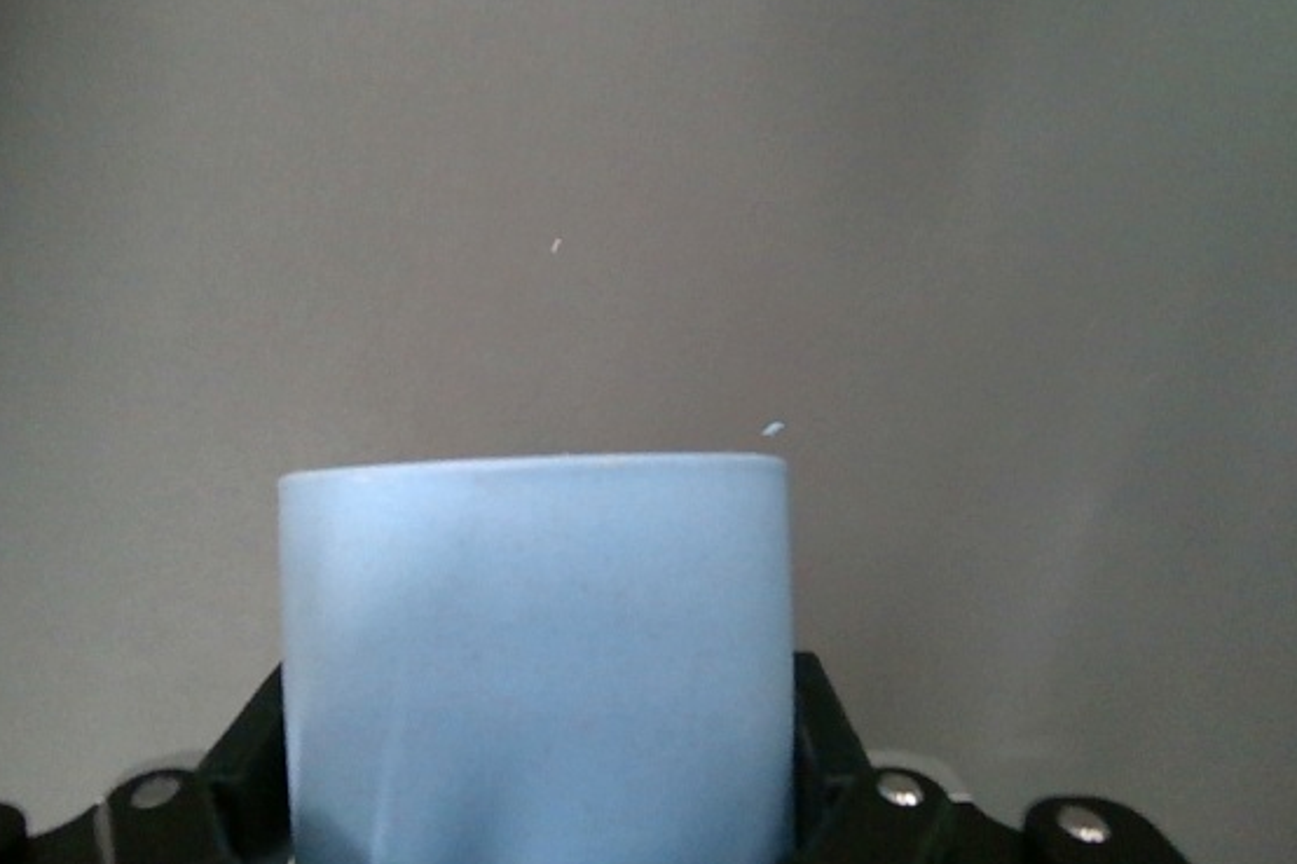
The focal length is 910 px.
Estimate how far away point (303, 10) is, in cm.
46.5
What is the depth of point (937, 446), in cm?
52.6
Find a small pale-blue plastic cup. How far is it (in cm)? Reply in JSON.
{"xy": [537, 645], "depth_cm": 10.1}
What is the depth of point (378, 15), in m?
0.467
